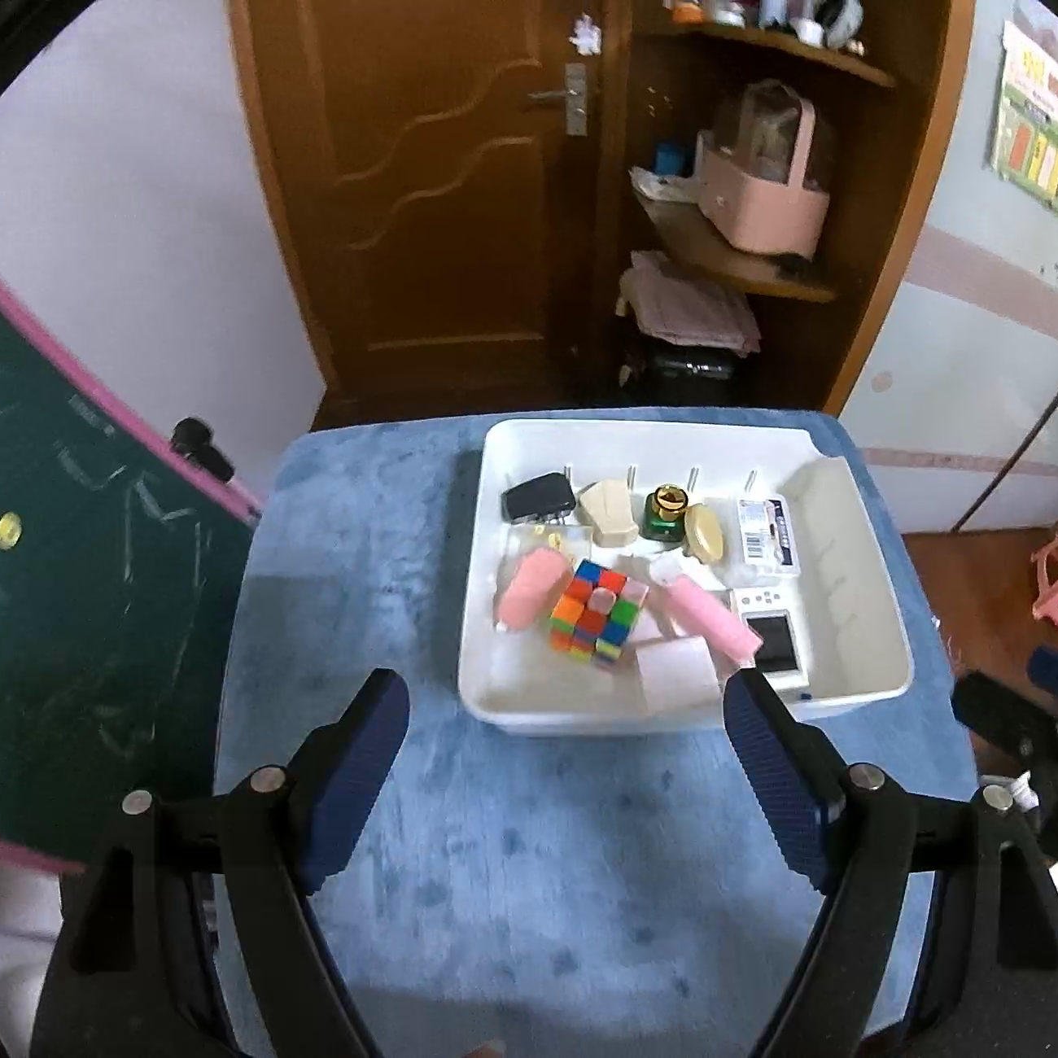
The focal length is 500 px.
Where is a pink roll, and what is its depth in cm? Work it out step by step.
Location: (528, 587)
Edge pixels: (503, 627), (556, 550)
Size in the image = √((556 − 503)² + (627 − 550)²) = 93 px
Physical size ≈ 7.1 cm
Distance = focal length × physical size ÷ size in the image = 500 × 7.1 ÷ 93 = 38.2 cm
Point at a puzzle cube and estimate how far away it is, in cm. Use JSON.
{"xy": [596, 613], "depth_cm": 33.7}
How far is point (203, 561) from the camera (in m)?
0.486
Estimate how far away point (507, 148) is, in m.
0.875
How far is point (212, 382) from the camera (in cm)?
82.2
